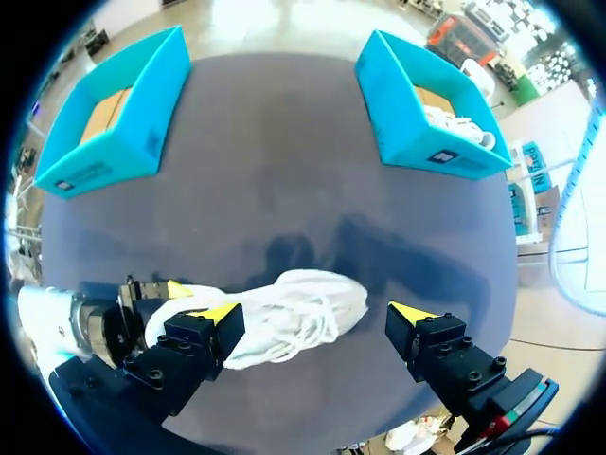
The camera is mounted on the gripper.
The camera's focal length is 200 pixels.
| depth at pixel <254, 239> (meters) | 0.282 |
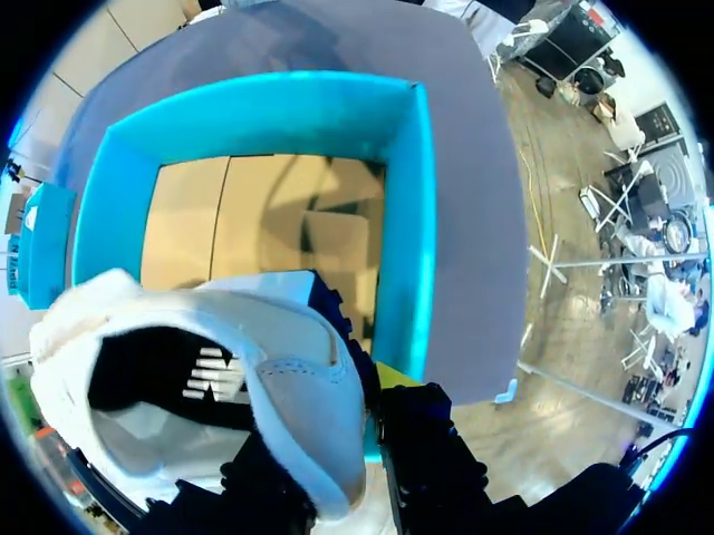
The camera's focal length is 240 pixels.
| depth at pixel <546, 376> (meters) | 0.782 |
